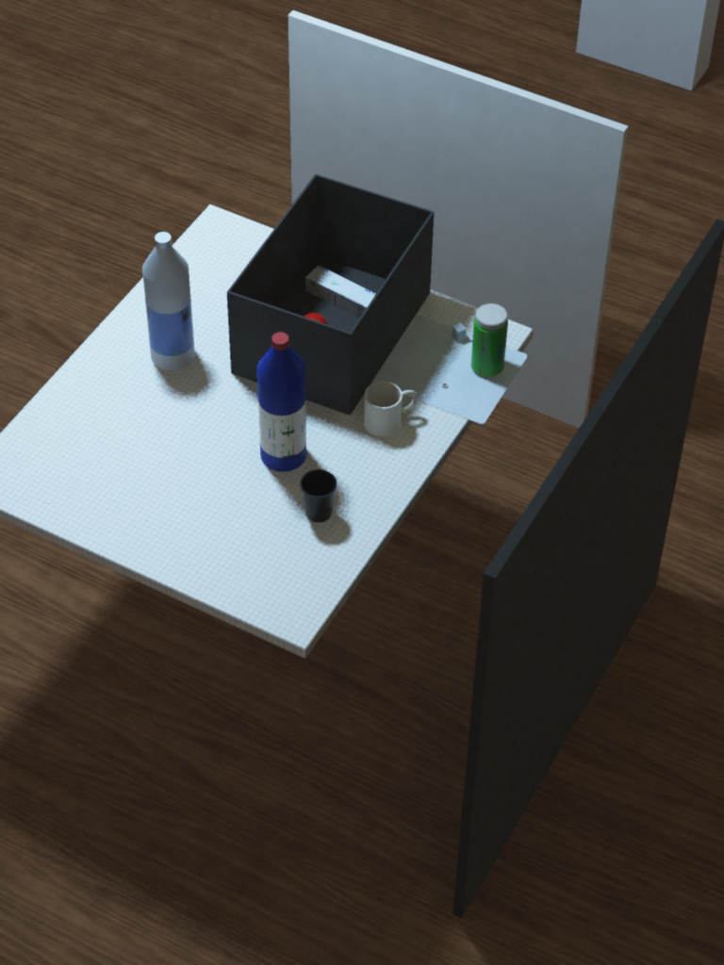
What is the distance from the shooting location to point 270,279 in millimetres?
3969

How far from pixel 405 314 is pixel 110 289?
125.3 centimetres

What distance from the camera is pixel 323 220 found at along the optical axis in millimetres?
4093

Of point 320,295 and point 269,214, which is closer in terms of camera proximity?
point 320,295

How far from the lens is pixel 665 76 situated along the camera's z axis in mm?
5576

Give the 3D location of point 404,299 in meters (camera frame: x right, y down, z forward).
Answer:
(0.085, -0.361, 3.962)

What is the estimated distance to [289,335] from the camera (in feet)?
12.463

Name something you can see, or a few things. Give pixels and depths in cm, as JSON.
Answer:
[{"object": "mug", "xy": [385, 408], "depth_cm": 379.0}, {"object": "jar", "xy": [489, 340], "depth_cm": 387.3}]

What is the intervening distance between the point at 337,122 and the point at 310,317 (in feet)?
2.193

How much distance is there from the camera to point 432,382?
394.5cm

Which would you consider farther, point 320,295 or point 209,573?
point 320,295

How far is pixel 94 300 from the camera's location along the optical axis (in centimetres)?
499.7

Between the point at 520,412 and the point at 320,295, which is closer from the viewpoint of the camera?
the point at 320,295

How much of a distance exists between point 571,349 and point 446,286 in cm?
32.5

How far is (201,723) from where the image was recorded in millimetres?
4172

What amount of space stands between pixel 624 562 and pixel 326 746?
724mm

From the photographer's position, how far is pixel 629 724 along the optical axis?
4.182 metres

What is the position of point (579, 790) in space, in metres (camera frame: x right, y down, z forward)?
(0.440, 0.624, 4.075)
